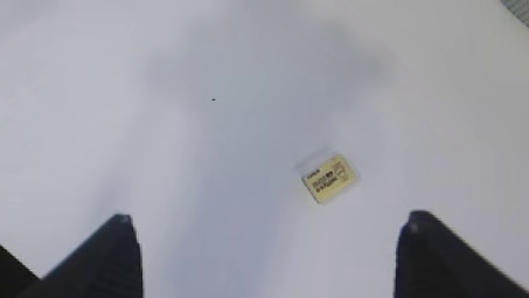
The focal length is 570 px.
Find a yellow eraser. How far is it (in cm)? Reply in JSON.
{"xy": [333, 177], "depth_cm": 41.0}
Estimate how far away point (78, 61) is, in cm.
42.6
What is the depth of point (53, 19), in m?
0.432
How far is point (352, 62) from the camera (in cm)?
44.0
